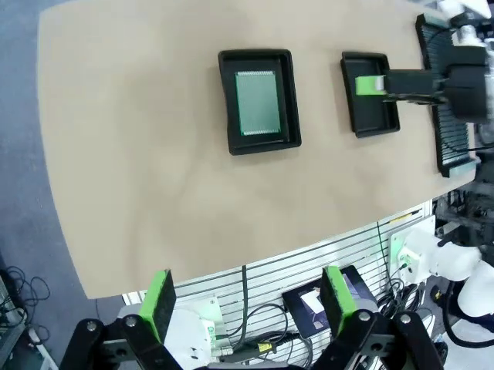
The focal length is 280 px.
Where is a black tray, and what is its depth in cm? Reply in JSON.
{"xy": [270, 65], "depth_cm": 50.3}
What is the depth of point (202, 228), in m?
0.52
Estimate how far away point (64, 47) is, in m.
0.39
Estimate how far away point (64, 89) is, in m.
0.41
